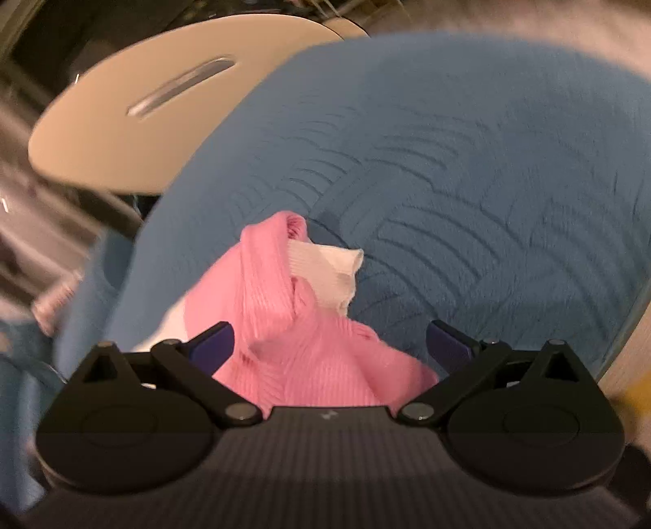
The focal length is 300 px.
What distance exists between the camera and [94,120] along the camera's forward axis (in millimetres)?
783

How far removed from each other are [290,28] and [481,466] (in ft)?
4.24

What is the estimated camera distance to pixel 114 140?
869mm

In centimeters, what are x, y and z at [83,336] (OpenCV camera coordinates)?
(-82.1, 22.5, 71.6)

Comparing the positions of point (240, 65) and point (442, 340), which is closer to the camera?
point (442, 340)

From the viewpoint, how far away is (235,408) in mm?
60

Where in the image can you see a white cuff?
(330, 269)

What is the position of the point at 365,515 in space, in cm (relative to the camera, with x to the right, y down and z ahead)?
(0.5, 3.8, 3.4)

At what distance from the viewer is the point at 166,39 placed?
2.401ft

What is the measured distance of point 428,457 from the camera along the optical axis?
46 mm

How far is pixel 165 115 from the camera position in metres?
0.92

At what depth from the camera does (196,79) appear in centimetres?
88.4

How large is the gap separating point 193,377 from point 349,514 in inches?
2.15

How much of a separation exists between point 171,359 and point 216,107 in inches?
46.45

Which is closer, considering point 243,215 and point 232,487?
point 232,487

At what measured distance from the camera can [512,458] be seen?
4.1 cm

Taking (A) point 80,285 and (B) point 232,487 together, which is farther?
(A) point 80,285

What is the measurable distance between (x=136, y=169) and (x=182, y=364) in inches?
49.26
